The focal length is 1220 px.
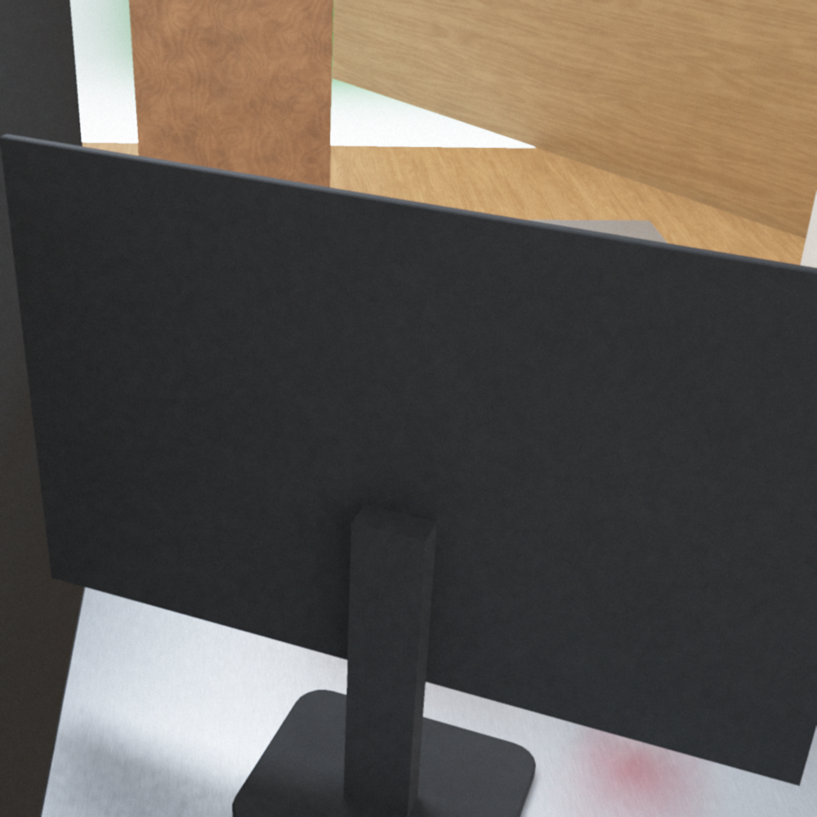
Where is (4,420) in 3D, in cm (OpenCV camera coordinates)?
(-46.8, 1.4, 140.8)

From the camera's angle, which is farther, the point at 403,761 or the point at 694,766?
the point at 694,766

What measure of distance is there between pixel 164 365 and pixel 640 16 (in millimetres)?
4684

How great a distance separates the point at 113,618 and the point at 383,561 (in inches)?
17.01

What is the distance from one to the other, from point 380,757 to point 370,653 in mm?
102

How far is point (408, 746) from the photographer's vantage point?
3.060ft

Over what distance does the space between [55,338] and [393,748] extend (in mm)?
404

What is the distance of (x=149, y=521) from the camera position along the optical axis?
95.6cm

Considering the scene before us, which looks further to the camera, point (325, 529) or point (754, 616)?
point (325, 529)

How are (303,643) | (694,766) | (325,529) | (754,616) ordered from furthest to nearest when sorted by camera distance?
1. (694,766)
2. (303,643)
3. (325,529)
4. (754,616)

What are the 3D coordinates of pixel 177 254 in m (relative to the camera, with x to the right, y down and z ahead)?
(-0.158, -0.106, 0.833)

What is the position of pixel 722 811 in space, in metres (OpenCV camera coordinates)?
(0.260, 0.333, 1.005)

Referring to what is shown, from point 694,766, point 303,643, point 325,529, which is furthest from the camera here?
point 694,766

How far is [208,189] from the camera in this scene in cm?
80.2

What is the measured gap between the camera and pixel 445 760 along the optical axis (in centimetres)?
102.7

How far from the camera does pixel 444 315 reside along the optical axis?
78.5 centimetres

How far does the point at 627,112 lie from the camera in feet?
17.45

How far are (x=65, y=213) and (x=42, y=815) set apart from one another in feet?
1.57

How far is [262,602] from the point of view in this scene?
95.4cm

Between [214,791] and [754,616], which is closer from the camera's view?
[754,616]

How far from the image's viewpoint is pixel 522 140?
582.2cm

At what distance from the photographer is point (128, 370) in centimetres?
89.4

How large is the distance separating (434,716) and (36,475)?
75.2 centimetres
